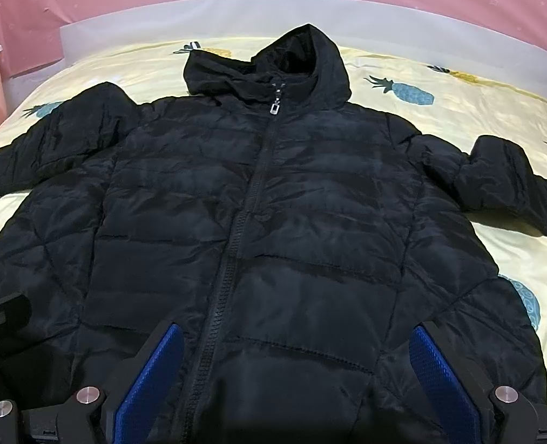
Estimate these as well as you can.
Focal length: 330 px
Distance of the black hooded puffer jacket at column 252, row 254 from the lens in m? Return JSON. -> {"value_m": 0.262}
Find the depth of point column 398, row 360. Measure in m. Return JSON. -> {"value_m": 0.200}
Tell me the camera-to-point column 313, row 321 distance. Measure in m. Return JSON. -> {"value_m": 0.220}
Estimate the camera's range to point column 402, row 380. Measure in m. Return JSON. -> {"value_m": 0.189}
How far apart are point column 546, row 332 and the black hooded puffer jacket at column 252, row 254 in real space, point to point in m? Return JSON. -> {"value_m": 0.294}
